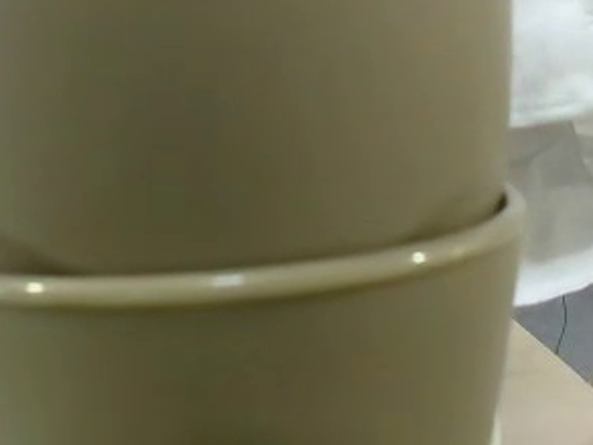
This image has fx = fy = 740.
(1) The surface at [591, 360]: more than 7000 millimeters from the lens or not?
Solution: No
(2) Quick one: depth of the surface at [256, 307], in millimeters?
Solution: 60 millimeters
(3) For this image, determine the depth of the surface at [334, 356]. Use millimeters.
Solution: 64 millimeters
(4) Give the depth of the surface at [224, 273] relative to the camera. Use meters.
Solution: 0.061 meters
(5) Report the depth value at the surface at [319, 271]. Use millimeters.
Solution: 62 millimeters
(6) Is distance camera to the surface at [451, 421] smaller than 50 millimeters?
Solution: No
